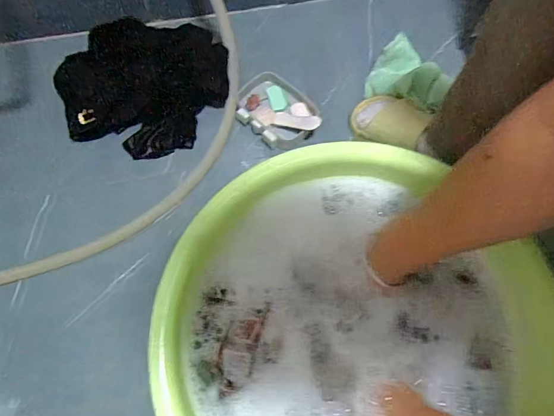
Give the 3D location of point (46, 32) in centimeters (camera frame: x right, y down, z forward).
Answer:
(-41.1, -31.2, 69.6)

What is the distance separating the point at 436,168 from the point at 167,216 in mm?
377

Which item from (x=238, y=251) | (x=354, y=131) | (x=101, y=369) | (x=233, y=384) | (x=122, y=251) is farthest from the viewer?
(x=354, y=131)

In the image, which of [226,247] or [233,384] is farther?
[226,247]

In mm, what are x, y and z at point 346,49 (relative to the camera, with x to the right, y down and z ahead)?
(139, -317, 778)

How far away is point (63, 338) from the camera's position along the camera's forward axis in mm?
515

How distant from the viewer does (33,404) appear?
48.1 centimetres

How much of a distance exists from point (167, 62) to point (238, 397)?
0.50 meters

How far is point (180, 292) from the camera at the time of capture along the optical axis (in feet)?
1.34

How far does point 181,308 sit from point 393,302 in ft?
0.75

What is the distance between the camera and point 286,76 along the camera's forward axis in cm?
76.8

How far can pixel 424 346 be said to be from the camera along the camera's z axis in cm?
41.5

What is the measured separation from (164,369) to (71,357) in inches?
8.22

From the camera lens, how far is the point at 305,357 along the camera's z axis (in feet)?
1.29

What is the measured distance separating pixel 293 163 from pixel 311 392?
9.34 inches

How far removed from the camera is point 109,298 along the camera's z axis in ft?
1.77

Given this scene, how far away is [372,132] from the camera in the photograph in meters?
0.60

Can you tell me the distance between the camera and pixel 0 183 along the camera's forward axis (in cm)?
59.9

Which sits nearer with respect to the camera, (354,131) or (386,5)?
(354,131)

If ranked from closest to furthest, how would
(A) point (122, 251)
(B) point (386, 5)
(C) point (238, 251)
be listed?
(C) point (238, 251) → (A) point (122, 251) → (B) point (386, 5)

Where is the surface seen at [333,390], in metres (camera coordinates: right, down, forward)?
(0.055, 0.180, 0.385)

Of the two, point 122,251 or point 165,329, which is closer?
point 165,329

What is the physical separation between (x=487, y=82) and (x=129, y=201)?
50.3cm
